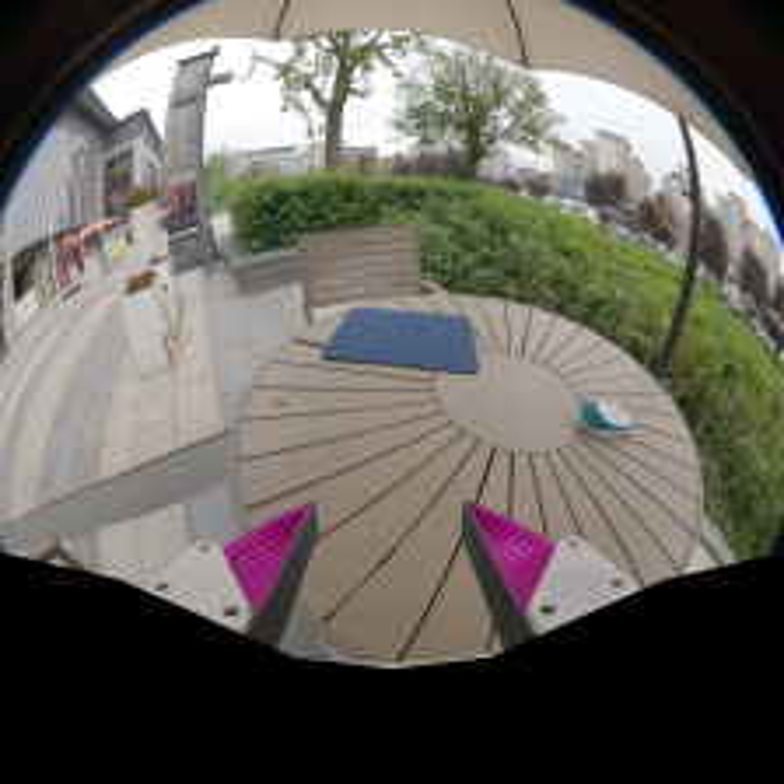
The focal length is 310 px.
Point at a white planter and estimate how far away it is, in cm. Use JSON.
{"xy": [152, 323], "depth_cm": 154.2}
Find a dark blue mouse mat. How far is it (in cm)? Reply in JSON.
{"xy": [404, 341], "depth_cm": 54.2}
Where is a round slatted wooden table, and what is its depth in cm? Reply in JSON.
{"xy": [421, 456], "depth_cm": 34.4}
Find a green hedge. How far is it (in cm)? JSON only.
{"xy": [596, 264], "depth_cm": 166.4}
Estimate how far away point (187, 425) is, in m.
1.35
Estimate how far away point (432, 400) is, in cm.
42.2
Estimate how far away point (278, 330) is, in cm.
214.1
